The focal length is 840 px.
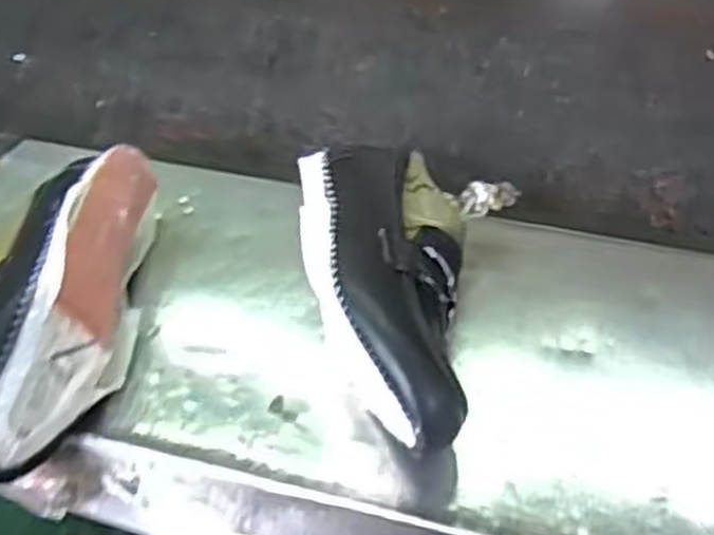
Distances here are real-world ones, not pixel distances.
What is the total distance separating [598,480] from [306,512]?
16.0cm

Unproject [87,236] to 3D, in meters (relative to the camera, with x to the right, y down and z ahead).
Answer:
(-0.162, -0.020, 0.514)

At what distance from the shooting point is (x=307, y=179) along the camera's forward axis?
1.757 feet

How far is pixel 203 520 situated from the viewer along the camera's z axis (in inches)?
19.68

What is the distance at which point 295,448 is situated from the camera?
49.9 centimetres

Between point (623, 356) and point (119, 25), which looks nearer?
point (623, 356)

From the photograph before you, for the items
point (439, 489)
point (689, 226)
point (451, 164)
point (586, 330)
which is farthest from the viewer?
point (451, 164)

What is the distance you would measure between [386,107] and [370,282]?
0.318m

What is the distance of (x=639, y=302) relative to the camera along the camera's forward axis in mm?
534

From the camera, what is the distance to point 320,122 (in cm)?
73.3

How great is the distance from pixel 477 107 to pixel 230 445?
38.3cm

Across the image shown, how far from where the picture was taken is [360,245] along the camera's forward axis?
1.581 ft

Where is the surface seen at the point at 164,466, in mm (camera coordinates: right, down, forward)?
(-110, 113, 505)

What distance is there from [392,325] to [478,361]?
0.093 m

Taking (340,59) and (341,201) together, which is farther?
(340,59)

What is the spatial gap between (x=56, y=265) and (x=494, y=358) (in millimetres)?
262

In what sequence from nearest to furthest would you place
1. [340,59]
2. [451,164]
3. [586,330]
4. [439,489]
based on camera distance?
[439,489] < [586,330] < [451,164] < [340,59]

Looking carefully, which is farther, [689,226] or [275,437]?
[689,226]

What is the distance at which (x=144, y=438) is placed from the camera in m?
0.516

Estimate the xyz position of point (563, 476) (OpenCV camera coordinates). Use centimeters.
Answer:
(11.4, 11.3, 47.1)

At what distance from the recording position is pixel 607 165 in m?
0.676

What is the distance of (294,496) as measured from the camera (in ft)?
1.584

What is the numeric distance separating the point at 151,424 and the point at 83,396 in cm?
4.3
